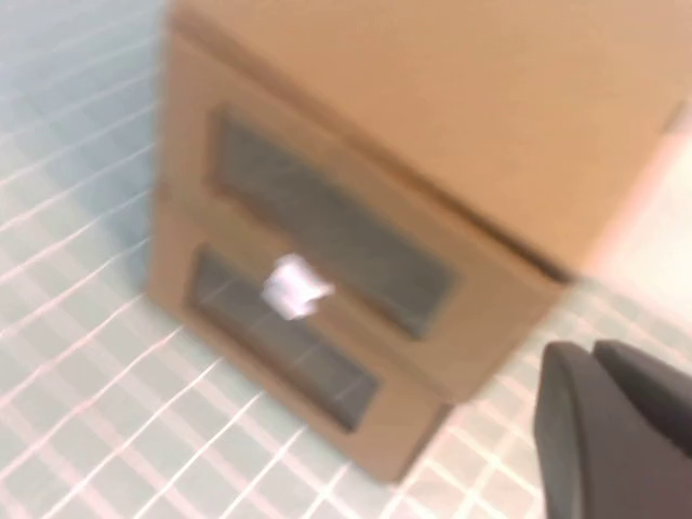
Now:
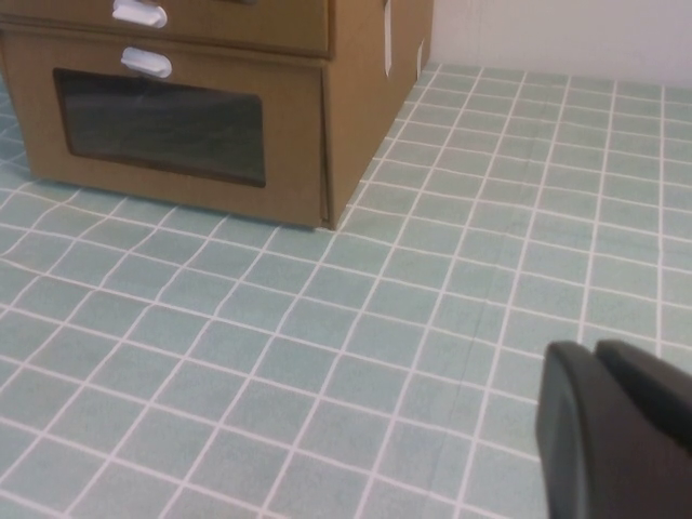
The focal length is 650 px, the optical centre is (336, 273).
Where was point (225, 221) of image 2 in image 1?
[302, 431]
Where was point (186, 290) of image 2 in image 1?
out of view
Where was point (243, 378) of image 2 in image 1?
out of view
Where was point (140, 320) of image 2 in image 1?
out of view
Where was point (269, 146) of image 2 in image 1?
[372, 413]
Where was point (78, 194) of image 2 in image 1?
[179, 331]
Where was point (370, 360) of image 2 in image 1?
out of view
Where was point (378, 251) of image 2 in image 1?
out of view
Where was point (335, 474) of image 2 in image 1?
out of view
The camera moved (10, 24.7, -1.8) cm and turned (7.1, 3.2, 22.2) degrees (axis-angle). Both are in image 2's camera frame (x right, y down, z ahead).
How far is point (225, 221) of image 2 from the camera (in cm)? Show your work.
In image 1: (302, 431)
Lens distortion: small
Without the rotation = (302, 431) rotated by (-7.1, -3.2, -22.2) degrees = (345, 526)
Shift in y = 526 − 221 = 305 px
Pixels from centre = 526 − 273 = 253 px
Depth = (focal length × move down − pixels from centre × move ahead) / shift = (650 × 24.7 − 253 × (-1.8)) / 305 = (16055 − (-455.4)) / 305 = 16510.4 / 305 = 54.1 cm
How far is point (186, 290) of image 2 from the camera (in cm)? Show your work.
In image 1: out of view, so can't triangulate
Estimated depth ≈ 47.8 cm
